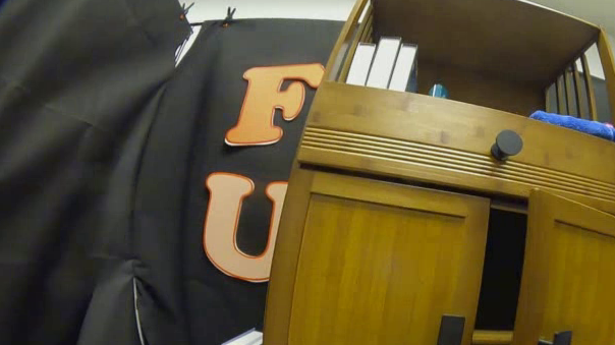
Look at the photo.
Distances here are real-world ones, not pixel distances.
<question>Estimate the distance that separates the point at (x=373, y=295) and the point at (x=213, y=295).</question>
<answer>27.2 inches</answer>
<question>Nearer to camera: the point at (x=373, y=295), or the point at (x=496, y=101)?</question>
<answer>the point at (x=373, y=295)</answer>
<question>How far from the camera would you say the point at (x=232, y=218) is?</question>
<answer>36.3 inches</answer>
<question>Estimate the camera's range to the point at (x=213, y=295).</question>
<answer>35.6 inches</answer>
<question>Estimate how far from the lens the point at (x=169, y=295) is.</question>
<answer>35.8 inches</answer>
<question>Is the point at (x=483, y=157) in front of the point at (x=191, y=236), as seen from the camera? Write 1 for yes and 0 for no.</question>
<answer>1</answer>
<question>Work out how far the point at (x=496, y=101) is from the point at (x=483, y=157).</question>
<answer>21.9 inches</answer>
